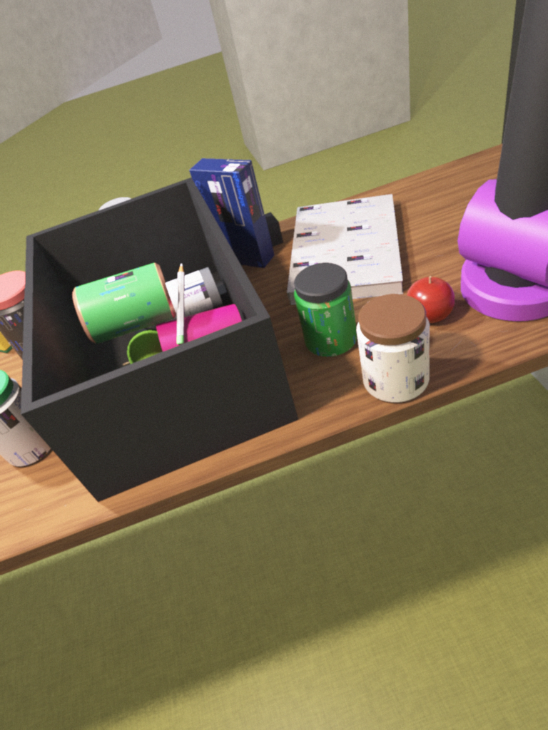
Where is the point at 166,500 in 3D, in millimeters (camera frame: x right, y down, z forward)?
(-126, 158, 613)

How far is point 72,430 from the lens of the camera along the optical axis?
1.769ft

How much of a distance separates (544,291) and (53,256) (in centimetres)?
69.6

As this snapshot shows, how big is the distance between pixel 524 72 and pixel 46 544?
2.385ft

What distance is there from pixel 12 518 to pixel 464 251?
66.1 cm

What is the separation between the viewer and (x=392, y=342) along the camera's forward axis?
1.848 ft

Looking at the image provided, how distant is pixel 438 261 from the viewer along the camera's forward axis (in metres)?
0.807

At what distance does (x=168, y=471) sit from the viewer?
24.80 inches

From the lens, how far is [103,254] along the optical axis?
0.820 metres

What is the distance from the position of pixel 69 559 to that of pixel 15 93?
4.046m

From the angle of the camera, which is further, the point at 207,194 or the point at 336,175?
the point at 336,175

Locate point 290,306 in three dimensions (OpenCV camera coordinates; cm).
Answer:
(2.6, -9.1, 80.5)

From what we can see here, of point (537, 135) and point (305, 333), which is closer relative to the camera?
point (537, 135)

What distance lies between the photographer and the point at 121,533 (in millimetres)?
1424

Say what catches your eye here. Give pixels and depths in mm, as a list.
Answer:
- jar (394, 347): 569 mm

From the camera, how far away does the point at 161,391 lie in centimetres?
54.5

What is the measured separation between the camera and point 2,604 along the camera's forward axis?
135.0 cm

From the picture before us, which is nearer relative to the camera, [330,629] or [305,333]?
[305,333]
